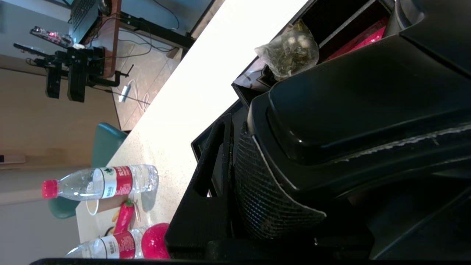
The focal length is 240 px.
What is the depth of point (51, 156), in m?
2.14
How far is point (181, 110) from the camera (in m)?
0.52
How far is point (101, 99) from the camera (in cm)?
279.9
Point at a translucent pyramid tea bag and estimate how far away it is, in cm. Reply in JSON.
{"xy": [290, 52], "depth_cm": 22.2}
